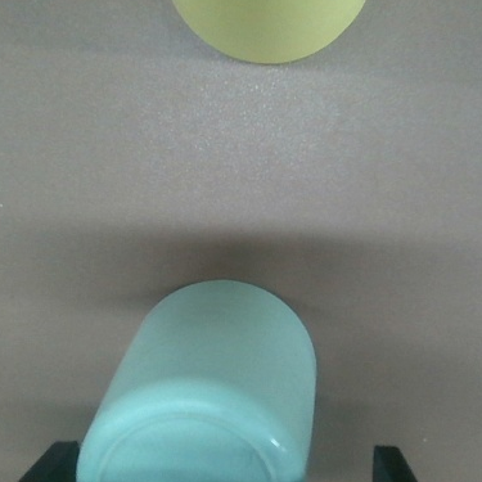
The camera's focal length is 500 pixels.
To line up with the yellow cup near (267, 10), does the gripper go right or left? right
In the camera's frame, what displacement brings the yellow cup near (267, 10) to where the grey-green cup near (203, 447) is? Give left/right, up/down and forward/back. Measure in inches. left: 0.6 inches; down: 4.5 inches; back: 1.0 inches
